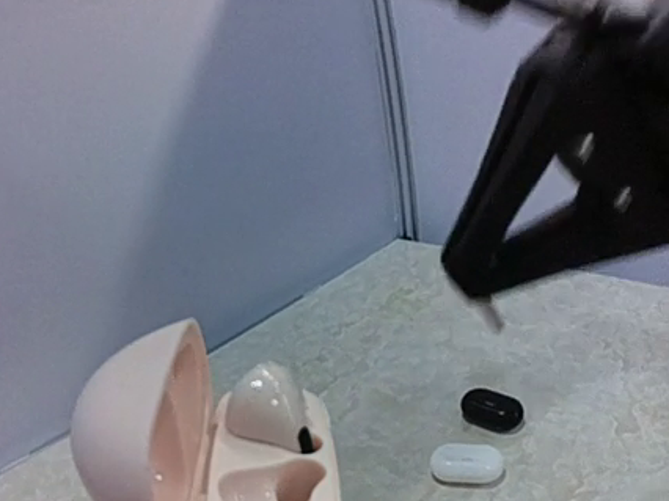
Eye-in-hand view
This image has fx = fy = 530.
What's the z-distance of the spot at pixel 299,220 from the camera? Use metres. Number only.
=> 0.832
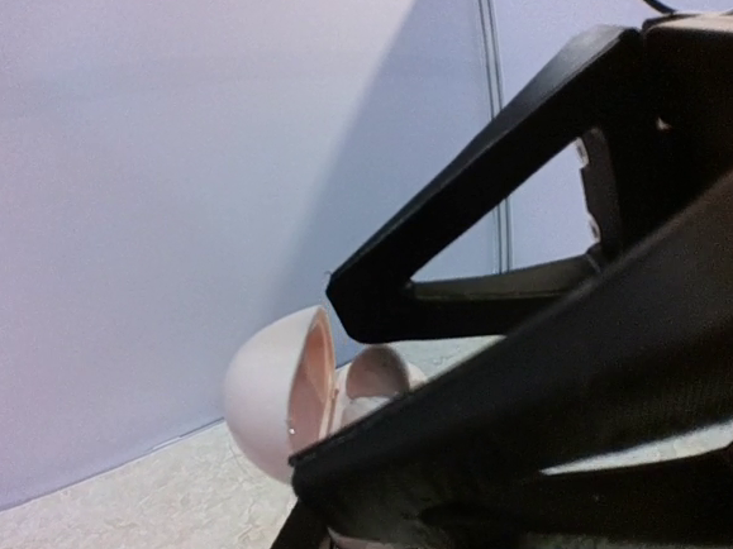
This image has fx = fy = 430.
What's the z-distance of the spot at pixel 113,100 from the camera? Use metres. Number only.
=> 0.446
